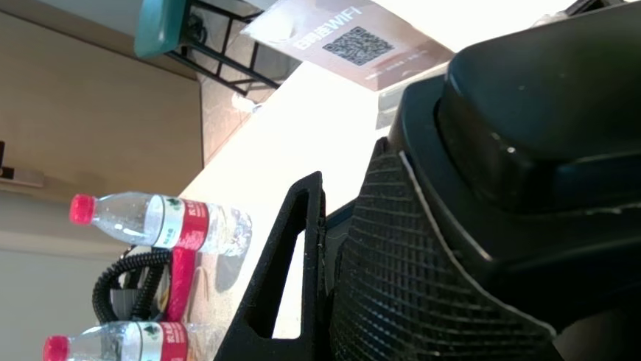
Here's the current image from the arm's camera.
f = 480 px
**Which is at less depth: the point at 84,43 or the point at 51,138?**
the point at 51,138

**What distance separates the point at 98,180 from the point at 51,138? I need it in feet.**
0.9 feet

**Can you tell how far the point at 162,186 is from the camera? I need it in feet.**
8.1 feet

**From where the camera sits, does the point at 227,195 lie nearer than the point at 7,15? True or false?**
true

**ok so the point at 54,294 and the point at 98,180, which one is further away from the camera in this shot**
the point at 98,180

